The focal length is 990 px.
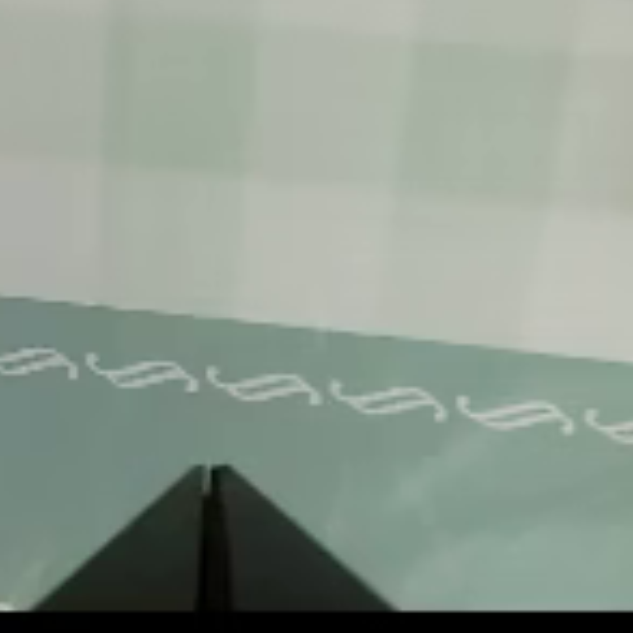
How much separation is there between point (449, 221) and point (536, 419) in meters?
0.065

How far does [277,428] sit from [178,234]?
0.066 metres

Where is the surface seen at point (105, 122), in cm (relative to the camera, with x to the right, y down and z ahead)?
(-5.8, -5.4, 26.8)

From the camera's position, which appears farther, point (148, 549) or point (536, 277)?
point (536, 277)

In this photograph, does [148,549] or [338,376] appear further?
[338,376]

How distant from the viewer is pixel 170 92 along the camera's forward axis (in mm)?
265

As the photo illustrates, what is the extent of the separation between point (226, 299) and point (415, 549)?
99mm

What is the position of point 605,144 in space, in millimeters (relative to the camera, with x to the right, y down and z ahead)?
(75, -45, 269)

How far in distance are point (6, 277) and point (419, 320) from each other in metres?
0.121

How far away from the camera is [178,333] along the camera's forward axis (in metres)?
0.289

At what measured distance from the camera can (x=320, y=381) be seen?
0.293 metres

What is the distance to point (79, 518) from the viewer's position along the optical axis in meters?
0.307

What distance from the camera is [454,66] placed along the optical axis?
0.863 feet

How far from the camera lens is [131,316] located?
287 mm

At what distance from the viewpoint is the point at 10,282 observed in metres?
0.283

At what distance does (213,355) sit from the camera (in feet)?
0.953

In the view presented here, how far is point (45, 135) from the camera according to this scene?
0.269 m

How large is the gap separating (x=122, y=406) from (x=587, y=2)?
0.557ft

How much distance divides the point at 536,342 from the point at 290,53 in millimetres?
106

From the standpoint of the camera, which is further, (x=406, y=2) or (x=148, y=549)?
(x=406, y=2)

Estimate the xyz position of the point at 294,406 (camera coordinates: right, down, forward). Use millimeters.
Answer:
(-7, 27, 296)
